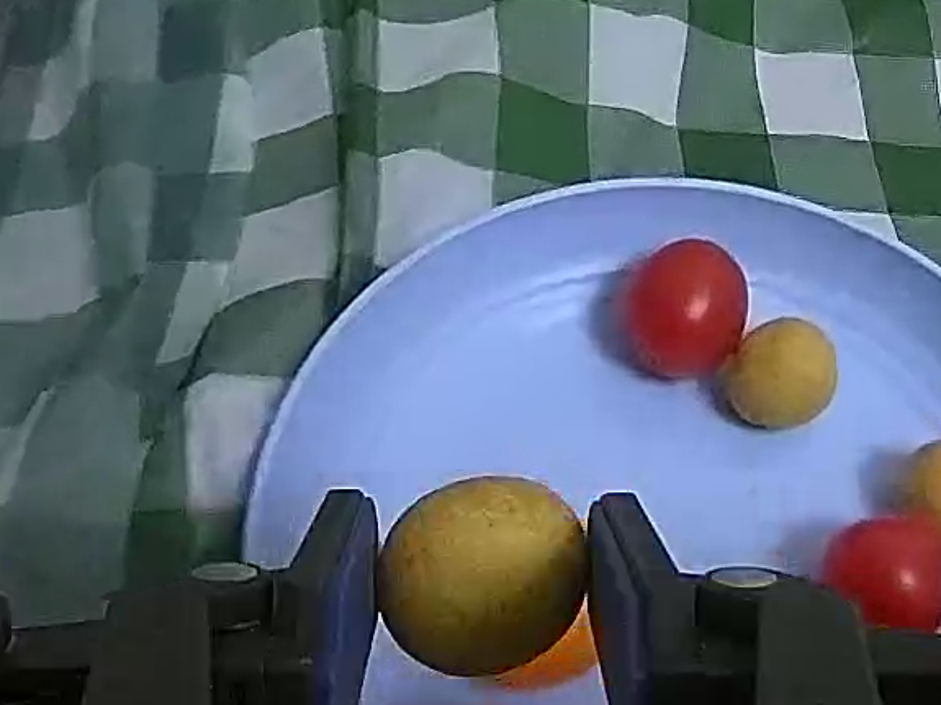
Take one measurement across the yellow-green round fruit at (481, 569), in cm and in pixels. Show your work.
Actual size ≈ 2.3 cm
Opposite edges: (481, 478), (481, 676)
Apparent size = 676 - 478 = 198 px
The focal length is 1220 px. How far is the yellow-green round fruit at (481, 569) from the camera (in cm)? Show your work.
Depth = focal length · actual size / apparent size = 1220 · 2.3 / 198 = 14.2 cm
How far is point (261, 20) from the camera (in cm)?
33.2
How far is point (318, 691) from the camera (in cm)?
9.7
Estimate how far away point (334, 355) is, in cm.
25.6
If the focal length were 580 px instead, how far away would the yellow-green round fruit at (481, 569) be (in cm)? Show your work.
Depth = focal length · actual size / apparent size = 580 · 2.3 / 198 = 6.7 cm
